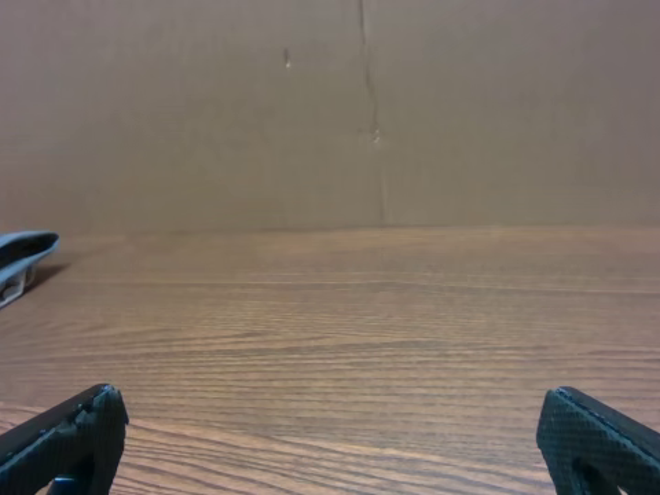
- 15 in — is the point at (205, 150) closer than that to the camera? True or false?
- false
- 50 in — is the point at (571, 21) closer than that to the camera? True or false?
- true
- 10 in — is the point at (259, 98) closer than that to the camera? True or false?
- false
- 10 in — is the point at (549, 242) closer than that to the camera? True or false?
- false
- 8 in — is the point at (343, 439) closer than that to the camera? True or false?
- false
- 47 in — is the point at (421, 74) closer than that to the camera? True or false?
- true
